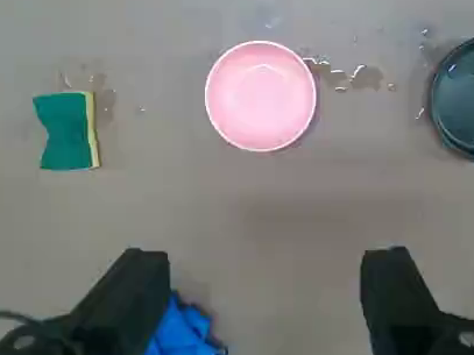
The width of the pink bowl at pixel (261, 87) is 14 centimeters.
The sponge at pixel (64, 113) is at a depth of 58 centimeters.
